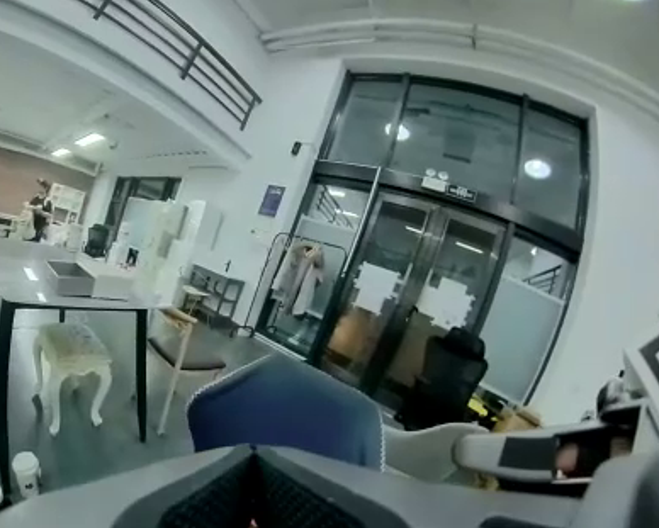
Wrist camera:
What's the depth to the surface at [106, 372]?
(A) 755 millimeters (B) 1441 millimeters (C) 2748 millimeters
A
Is it the case that the surface at [454, 282] is closer to the camera than the surface at [255, 376]?
(A) No (B) Yes
A
Does the gap between the lens and the surface at [284, 184] exceed 1800 millimeters?
(A) Yes (B) No
A
Now find how far the surface at [255, 376] is from the surface at [33, 462].
(A) 1431 millimeters (B) 471 millimeters (C) 821 millimeters (D) 270 millimeters
C
